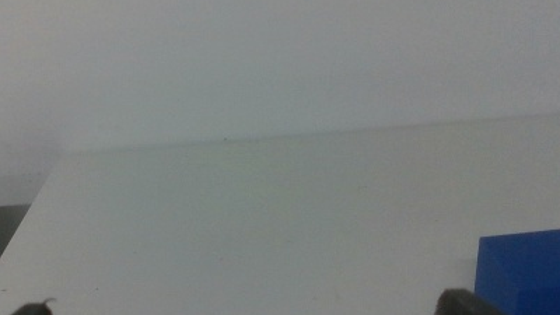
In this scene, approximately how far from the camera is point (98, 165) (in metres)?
0.602

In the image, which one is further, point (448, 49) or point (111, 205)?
point (448, 49)

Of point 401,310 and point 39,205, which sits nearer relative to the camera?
point 401,310

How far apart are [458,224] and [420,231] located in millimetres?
29

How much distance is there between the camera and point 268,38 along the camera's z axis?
595 mm

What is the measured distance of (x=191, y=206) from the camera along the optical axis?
520mm

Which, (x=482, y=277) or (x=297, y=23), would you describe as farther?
(x=297, y=23)

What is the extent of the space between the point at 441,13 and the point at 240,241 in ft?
0.954

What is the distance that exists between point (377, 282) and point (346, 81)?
0.252 meters

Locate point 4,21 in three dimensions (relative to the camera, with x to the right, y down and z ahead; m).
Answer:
(-0.253, -0.125, 0.571)

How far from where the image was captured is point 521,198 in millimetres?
508

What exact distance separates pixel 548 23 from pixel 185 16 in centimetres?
33.0

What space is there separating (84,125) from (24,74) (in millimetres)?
74

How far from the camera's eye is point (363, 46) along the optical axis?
1.988ft

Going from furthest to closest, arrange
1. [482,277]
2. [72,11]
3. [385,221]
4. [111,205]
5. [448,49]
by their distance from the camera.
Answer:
1. [448,49]
2. [72,11]
3. [111,205]
4. [385,221]
5. [482,277]

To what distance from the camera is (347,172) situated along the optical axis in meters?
0.558

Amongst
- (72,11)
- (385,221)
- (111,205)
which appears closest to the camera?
(385,221)

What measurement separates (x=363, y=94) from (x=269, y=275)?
256 millimetres

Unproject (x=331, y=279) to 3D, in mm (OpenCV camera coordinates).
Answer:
(34, 81, 425)

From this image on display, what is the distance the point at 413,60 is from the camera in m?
0.615

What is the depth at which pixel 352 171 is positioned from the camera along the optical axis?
1.839 ft

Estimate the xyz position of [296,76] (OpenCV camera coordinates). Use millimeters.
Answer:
(15, -78, 613)

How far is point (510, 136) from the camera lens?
607 mm
